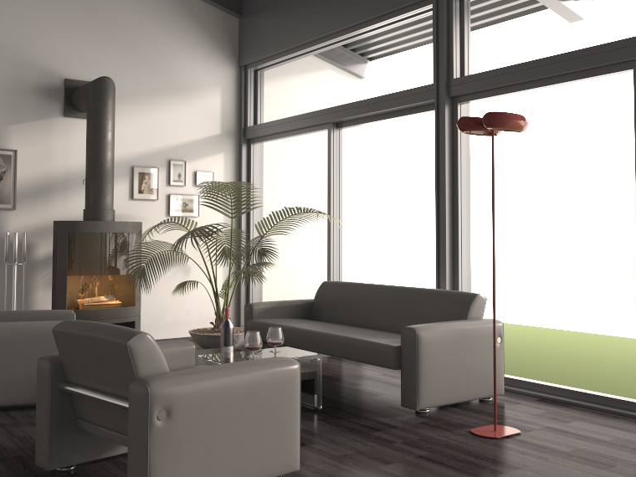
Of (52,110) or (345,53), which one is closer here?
(52,110)

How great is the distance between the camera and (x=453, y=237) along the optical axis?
233 inches

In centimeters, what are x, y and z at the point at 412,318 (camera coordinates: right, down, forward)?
(70, 58, 550)

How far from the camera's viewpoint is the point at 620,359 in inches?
269

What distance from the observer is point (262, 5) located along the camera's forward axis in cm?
810

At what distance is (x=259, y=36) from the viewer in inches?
321

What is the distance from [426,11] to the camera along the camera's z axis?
6277mm

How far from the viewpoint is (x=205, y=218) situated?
27.2 ft

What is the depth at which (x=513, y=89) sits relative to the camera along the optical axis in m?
5.44

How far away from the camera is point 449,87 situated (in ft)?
19.3

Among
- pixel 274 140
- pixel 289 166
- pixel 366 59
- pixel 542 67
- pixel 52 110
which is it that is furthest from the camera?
pixel 366 59

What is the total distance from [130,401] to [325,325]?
2.91 m

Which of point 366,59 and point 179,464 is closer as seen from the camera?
point 179,464

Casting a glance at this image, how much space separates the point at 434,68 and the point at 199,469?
4010 millimetres

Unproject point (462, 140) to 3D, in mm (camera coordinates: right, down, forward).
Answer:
(1153, -787, 5911)

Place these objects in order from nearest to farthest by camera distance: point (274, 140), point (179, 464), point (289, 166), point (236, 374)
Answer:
point (179, 464) < point (236, 374) < point (274, 140) < point (289, 166)

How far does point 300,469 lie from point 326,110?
4342 millimetres

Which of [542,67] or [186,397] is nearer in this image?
[186,397]

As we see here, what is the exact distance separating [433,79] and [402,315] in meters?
1.94

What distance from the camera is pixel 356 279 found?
9559mm

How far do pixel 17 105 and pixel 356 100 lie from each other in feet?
14.0

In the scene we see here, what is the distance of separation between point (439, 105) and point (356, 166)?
365 centimetres

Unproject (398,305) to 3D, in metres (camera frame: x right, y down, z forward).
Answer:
(0.61, 0.51, 5.66)
